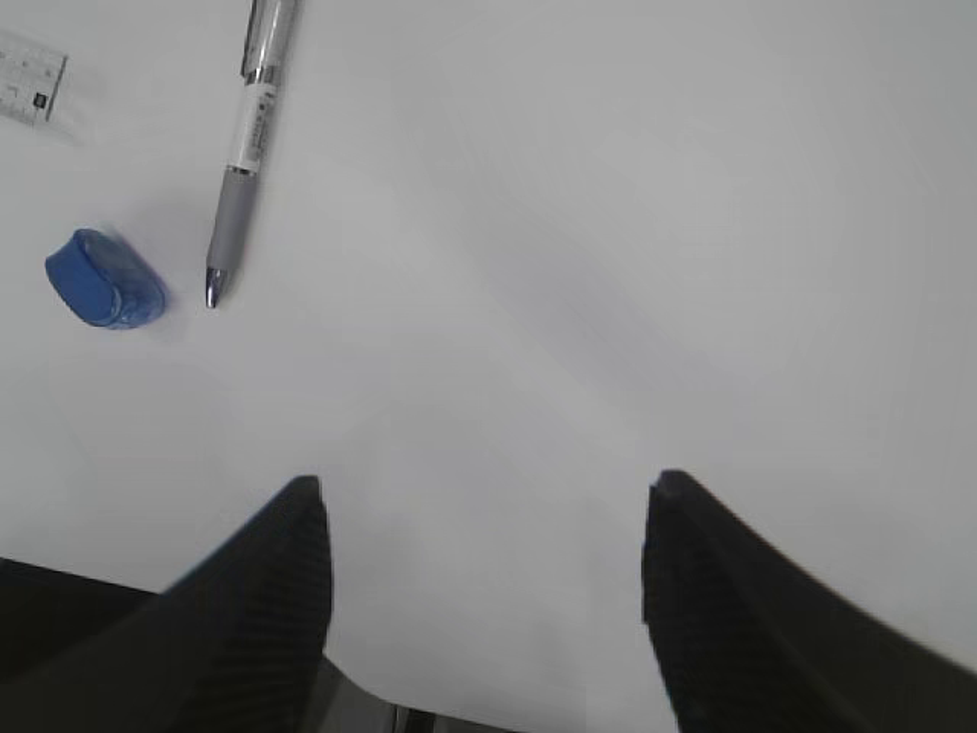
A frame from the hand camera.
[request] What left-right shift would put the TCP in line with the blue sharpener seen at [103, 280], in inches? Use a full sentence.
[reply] Centering the tool tip on the blue sharpener seen at [103, 280] calls for a sideways translation of 5.3 in left.
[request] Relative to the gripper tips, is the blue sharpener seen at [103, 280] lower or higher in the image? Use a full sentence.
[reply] In the image, the blue sharpener seen at [103, 280] appears higher than the gripper tips.
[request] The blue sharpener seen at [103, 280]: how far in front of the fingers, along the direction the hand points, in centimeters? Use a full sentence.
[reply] The remaining forward travel before the fingers are even with the blue sharpener seen at [103, 280] is 15.8 cm.
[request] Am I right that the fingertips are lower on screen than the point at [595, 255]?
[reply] Yes.
